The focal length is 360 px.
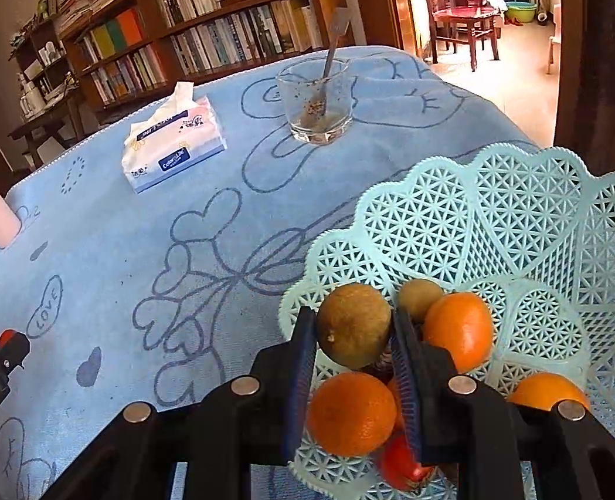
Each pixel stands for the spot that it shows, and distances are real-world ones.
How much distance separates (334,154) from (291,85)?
8.0cm

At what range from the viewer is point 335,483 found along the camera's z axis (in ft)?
0.427

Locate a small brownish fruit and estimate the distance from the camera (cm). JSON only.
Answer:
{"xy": [418, 295], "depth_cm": 18.6}

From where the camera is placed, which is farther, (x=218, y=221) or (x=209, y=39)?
(x=209, y=39)

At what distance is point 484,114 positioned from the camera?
28.7 centimetres

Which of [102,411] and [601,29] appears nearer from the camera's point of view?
[102,411]

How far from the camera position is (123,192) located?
0.413 metres

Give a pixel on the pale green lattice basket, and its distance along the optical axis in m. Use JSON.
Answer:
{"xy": [577, 254], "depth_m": 0.161}

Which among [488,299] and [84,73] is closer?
[488,299]

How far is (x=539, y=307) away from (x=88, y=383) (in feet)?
1.069

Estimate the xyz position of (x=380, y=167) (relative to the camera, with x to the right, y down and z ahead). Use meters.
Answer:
(0.062, -0.071, 0.299)

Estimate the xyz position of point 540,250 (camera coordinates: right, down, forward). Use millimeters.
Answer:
(135, 2, 179)

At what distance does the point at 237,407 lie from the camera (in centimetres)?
7.3

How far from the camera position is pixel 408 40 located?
1.257m

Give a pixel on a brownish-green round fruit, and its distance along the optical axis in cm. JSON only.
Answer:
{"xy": [354, 324], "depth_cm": 10.9}

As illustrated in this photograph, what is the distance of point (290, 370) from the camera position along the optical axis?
8.7 cm

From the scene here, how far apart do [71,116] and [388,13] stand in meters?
1.826

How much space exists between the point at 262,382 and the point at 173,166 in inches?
14.41

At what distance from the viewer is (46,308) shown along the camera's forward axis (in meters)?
0.317

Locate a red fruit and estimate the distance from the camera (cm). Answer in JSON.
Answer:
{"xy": [401, 462], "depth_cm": 12.6}

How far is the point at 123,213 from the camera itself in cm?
37.9
